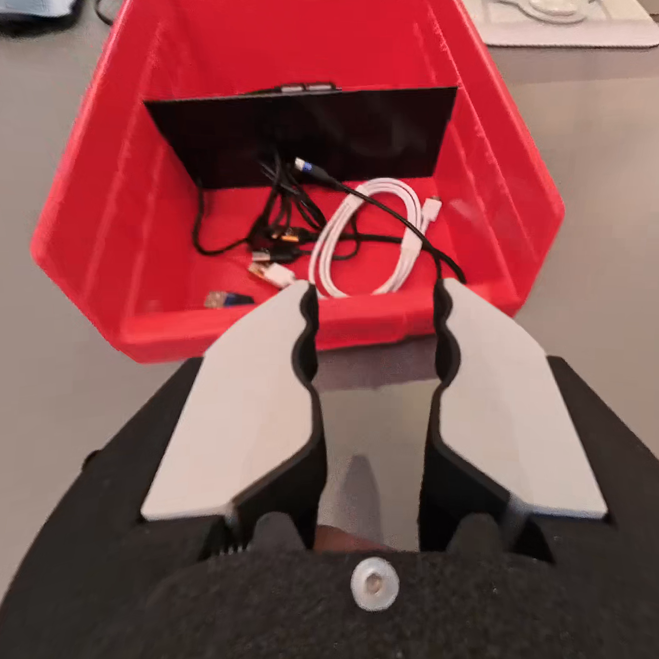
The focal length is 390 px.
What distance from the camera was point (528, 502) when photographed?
59 mm

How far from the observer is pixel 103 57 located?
223 mm

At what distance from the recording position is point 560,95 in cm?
34.4

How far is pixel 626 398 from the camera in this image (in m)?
0.21

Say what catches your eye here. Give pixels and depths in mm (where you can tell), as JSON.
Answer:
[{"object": "red bin", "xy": [83, 231], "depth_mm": 186}, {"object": "white cable", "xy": [407, 246]}]

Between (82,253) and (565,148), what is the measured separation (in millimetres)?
361

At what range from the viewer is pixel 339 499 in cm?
20.6

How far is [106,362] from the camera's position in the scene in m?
0.26

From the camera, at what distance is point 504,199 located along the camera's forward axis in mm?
193

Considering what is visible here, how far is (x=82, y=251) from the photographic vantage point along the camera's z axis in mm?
184

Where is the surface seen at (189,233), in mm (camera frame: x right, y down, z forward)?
(-94, -68, 283)

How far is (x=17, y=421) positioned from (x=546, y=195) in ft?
0.98

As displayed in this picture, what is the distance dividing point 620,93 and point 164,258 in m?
0.44

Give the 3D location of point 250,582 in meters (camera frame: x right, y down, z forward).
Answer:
(-0.009, 0.032, 0.052)
